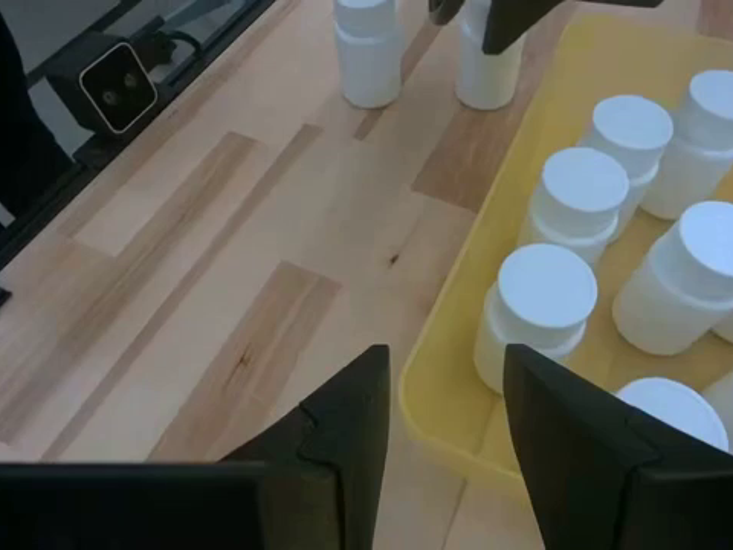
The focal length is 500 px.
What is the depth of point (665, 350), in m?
0.230
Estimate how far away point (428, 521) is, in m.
0.203
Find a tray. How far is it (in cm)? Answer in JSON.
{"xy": [620, 55], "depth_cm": 27.8}
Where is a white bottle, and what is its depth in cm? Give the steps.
Location: (706, 262)
Edges: (655, 242), (728, 314)
Size in the image = sqrt((728 - 655)^2 + (314 - 242)^2) = 103 px
Real size: about 3.9 cm
Distance = focal length * real size / size in the image = 500 * 3.9 / 103 = 18.9 cm
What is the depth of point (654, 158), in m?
0.217
